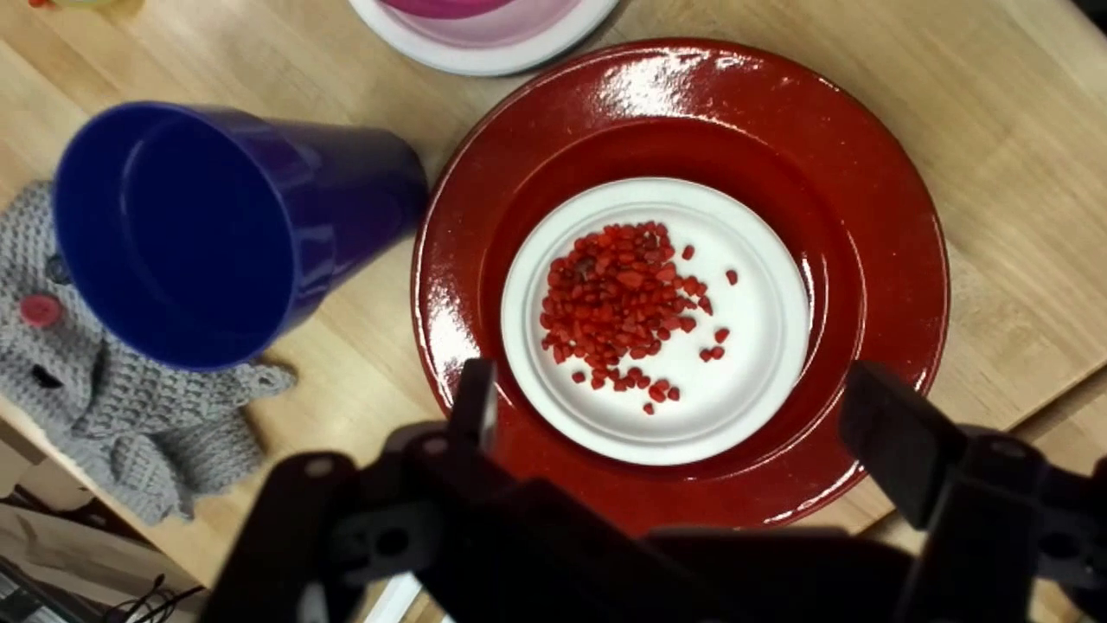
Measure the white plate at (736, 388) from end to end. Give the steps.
Physical size: about 15.2 cm
Opposite edges: (502, 321), (809, 321)
Size in pixels = 809 - 502 = 307 px
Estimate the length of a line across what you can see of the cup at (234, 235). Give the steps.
Physical size: about 8.5 cm
Opposite edges: (216, 370), (251, 116)
Size in pixels = sqrt((251 - 216)^2 + (370 - 116)^2) = 256 px
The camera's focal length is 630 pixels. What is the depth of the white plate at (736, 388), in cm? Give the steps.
Depth = focal length * physical size / size in pixels = 630 * 15.2 / 307 = 31.2 cm
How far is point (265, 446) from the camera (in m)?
0.409
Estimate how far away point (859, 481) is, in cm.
32.0
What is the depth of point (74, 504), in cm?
165.1
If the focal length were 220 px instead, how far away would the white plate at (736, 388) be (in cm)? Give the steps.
Depth = focal length * physical size / size in pixels = 220 * 15.2 / 307 = 10.9 cm
